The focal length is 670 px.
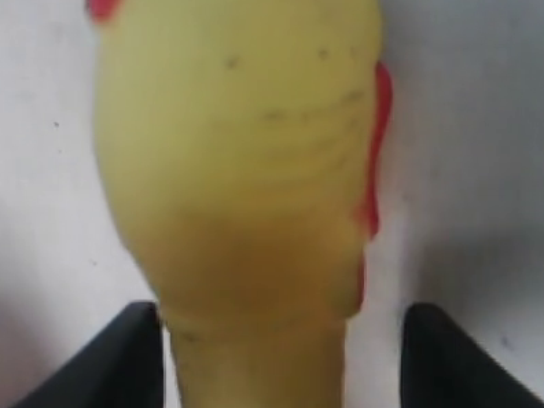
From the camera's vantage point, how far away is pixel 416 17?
0.401 feet

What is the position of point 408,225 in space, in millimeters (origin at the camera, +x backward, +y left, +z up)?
(-129, -26, -4)

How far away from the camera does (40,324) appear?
16.8cm

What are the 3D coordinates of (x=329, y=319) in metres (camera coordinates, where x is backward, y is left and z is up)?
(-0.101, -0.008, -0.017)

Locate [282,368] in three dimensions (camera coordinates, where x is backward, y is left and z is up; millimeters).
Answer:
(-99, -1, -24)

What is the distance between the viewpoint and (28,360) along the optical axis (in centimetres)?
17.1

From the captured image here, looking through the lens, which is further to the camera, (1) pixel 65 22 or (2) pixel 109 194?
(1) pixel 65 22

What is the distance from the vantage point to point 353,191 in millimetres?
98

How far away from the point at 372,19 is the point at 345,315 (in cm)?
4.6

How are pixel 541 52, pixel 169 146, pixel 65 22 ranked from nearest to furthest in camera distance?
1. pixel 169 146
2. pixel 541 52
3. pixel 65 22

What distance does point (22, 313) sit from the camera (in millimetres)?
169

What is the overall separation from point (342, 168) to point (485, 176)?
4.0 cm

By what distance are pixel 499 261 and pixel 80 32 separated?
102 millimetres

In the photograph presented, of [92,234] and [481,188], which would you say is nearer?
[481,188]

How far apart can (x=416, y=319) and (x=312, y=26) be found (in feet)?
0.164

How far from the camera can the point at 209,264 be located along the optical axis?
9.0cm

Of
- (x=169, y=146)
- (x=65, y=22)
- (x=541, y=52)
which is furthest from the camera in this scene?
(x=65, y=22)

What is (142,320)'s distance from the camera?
0.107 meters

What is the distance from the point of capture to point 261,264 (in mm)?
91

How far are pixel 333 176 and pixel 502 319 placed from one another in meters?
0.053

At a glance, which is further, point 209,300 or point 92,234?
point 92,234

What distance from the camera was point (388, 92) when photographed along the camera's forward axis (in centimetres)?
12.5
